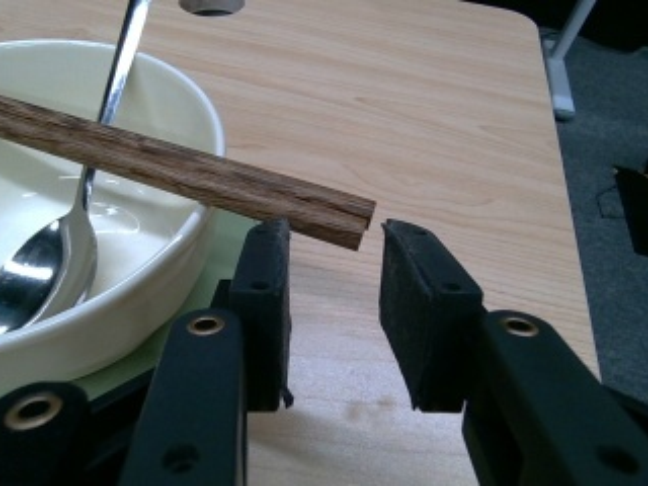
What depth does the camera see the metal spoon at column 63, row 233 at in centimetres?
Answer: About 14.3 cm.
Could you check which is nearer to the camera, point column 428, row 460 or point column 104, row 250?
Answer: Point column 428, row 460 is in front.
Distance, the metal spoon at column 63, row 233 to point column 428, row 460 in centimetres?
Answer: Approximately 14.3 cm.
